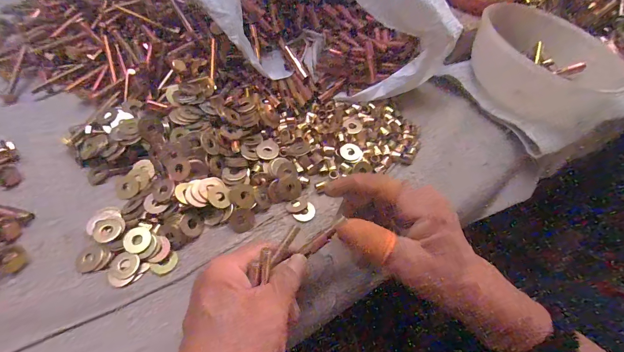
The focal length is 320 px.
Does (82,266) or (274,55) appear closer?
(82,266)

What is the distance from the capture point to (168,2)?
0.34 metres

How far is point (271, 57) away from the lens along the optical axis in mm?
366

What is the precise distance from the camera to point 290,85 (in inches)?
13.90

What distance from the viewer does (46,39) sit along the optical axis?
0.34 meters

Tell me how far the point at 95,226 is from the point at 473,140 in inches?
14.17

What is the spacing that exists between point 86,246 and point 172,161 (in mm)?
94

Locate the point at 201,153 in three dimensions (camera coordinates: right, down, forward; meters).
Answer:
(-0.097, -0.020, 0.278)

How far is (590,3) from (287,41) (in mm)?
415

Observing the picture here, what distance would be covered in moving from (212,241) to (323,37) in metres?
0.26

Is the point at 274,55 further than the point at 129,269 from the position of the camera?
Yes

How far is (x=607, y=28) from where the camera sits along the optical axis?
1.470 feet

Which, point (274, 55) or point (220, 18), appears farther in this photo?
point (274, 55)

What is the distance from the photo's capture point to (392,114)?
35.3 cm

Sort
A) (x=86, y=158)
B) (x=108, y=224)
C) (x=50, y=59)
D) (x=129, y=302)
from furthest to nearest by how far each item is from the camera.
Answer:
(x=50, y=59) > (x=86, y=158) > (x=108, y=224) > (x=129, y=302)

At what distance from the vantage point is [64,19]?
348mm

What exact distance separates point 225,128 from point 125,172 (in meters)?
0.10

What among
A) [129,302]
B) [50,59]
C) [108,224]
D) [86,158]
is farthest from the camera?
[50,59]

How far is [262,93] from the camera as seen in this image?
0.34m

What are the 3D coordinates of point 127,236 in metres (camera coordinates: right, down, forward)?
(-0.149, 0.049, 0.256)

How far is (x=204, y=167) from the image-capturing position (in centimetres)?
27.7

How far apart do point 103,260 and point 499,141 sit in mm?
375

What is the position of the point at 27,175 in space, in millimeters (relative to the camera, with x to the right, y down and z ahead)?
(-257, -1, 285)
